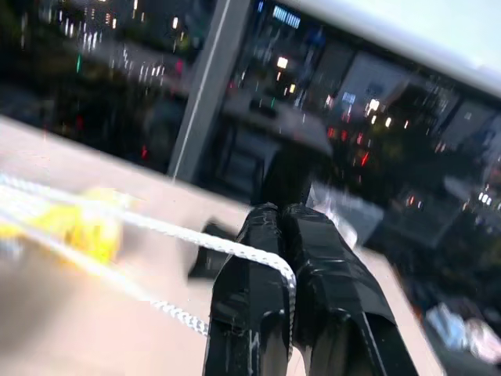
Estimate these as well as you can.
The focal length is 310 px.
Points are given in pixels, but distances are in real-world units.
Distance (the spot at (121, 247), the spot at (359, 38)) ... 80 centimetres.
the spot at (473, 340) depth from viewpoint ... 94 centimetres.
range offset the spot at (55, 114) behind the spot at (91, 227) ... 68 centimetres.
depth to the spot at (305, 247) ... 6 centimetres.
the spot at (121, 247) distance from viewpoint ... 41 centimetres.
